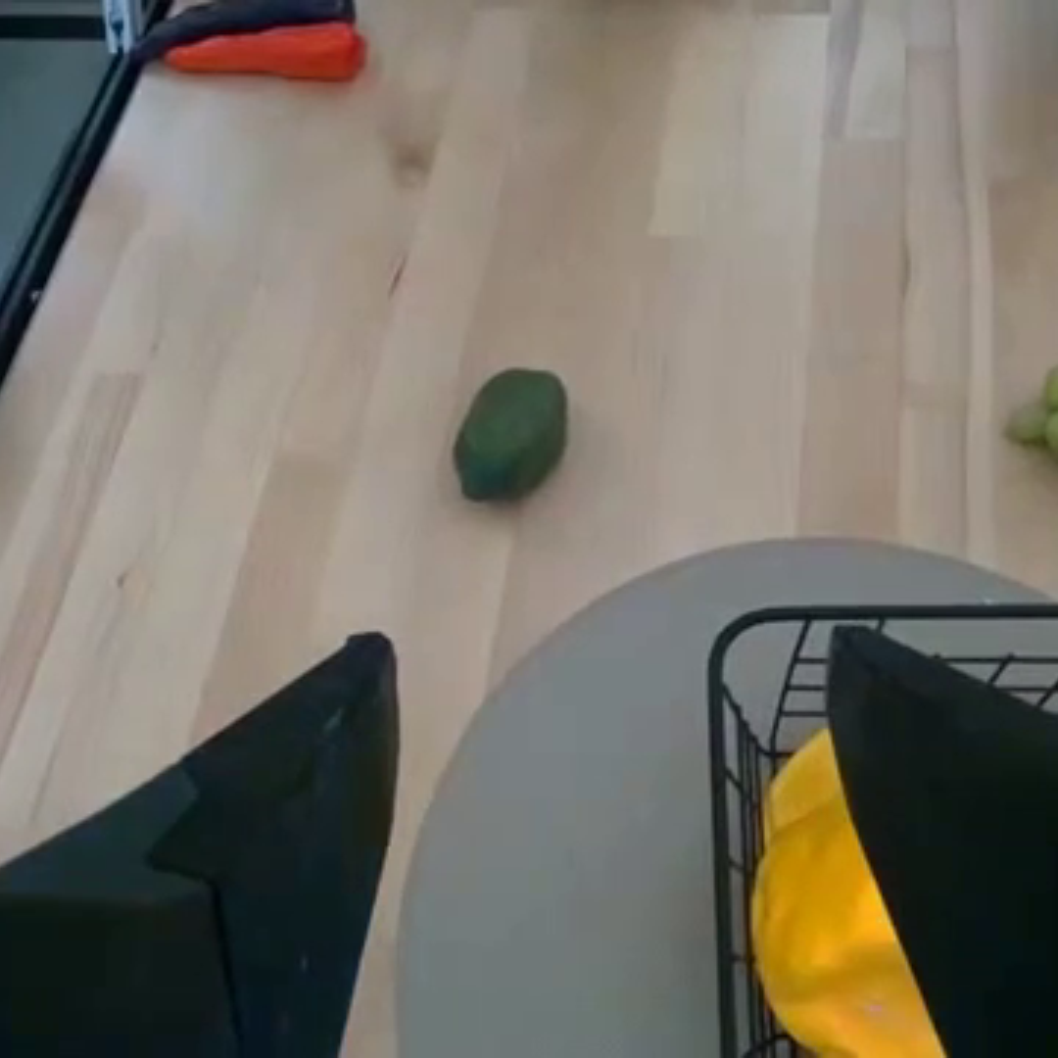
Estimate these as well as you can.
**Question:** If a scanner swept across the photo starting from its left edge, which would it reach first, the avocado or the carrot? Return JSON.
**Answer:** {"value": "the carrot"}

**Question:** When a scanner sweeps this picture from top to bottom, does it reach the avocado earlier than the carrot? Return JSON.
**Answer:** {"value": "no"}

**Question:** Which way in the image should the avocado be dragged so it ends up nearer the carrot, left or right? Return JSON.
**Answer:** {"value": "left"}

